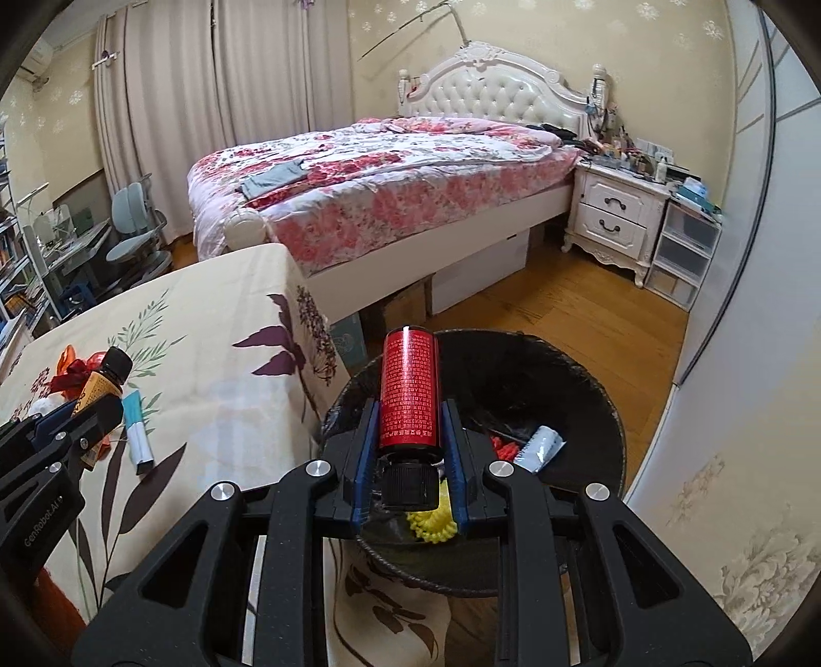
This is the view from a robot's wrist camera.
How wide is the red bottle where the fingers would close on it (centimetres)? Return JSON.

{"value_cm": 2.1}

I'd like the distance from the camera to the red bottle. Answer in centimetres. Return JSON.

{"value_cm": 10.8}

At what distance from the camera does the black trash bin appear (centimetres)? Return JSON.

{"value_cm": 36.8}

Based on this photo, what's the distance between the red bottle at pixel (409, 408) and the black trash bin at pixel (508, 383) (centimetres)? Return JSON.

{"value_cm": 28.8}

